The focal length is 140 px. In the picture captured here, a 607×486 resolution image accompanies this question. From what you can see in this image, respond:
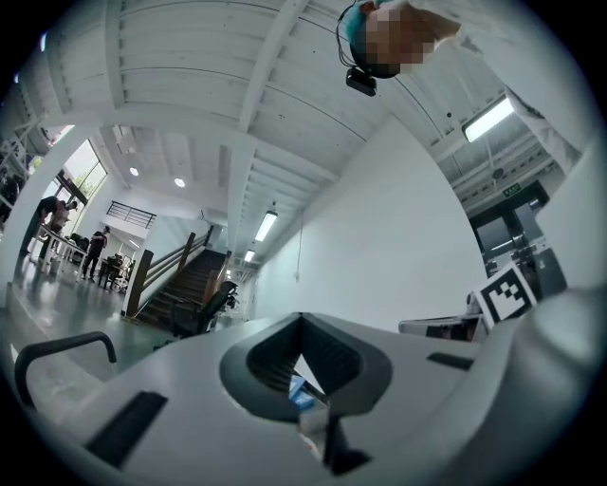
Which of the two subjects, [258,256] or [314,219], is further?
[258,256]

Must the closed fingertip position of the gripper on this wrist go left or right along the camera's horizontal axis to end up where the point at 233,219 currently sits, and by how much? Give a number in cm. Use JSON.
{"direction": "left", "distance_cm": 144.7}

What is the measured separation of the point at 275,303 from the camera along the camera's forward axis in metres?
2.638

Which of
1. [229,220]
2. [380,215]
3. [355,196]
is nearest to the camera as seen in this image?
[380,215]

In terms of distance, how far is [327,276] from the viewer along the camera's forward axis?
1.424 metres

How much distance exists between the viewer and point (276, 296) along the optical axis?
8.707 feet

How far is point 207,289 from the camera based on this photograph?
2.106m

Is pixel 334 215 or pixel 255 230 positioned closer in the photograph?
pixel 334 215

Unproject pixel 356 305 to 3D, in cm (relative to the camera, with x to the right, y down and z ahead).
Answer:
(40.2, 47.2, 100.1)

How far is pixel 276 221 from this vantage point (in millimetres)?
3023

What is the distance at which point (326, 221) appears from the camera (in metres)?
1.736

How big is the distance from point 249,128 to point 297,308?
7.446 feet

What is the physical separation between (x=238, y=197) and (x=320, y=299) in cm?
198.5

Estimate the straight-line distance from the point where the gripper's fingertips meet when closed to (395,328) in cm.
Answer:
88.5

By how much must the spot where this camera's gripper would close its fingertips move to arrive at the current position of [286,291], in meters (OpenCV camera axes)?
(-0.276, 0.749, 2.162)

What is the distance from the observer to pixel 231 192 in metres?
2.058

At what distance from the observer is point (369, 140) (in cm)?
130.0

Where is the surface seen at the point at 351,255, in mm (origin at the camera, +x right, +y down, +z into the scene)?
(419, 110, 1204)

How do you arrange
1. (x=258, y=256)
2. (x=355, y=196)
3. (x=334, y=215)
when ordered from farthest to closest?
(x=258, y=256) > (x=334, y=215) > (x=355, y=196)

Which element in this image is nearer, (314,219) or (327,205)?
(327,205)

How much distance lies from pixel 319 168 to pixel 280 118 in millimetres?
709

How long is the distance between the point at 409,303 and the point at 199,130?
93.05 inches

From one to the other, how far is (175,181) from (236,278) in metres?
4.843

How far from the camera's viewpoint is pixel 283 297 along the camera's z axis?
235.7cm

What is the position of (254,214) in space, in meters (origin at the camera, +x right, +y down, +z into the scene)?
(-1.005, -0.604, 2.842)

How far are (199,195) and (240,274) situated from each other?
3972mm

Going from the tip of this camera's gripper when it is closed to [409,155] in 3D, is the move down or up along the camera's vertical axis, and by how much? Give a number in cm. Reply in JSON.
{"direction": "up", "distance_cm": 72.1}
